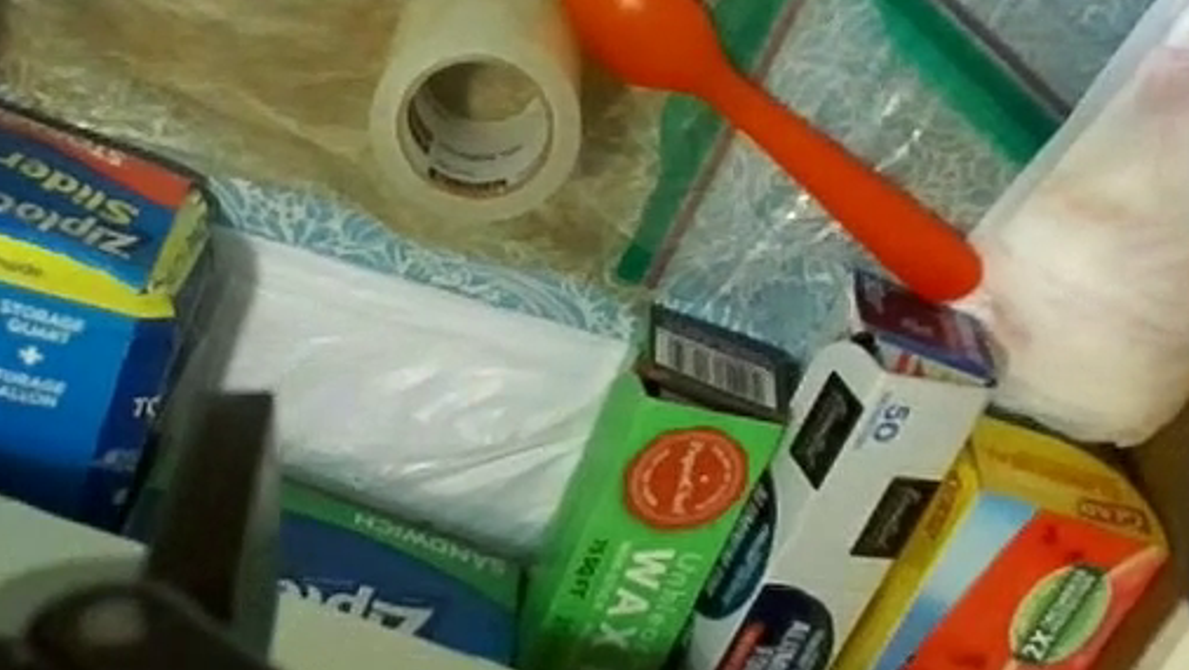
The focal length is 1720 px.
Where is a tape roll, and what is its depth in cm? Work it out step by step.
Pixel: (480, 71)
Edges: (377, 86), (576, 86)
Span in pixels = 576 - 377 = 199 px
Actual span ≈ 5.4 cm
Depth = focal length · actual span / span in pixels = 1720 · 5.4 / 199 = 46.7 cm
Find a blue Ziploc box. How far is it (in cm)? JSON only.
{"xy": [10, 283], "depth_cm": 48.4}
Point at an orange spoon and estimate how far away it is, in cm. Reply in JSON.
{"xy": [637, 19], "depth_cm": 47.4}
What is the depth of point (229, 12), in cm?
50.9
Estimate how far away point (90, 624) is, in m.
0.114
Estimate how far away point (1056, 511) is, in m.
0.481
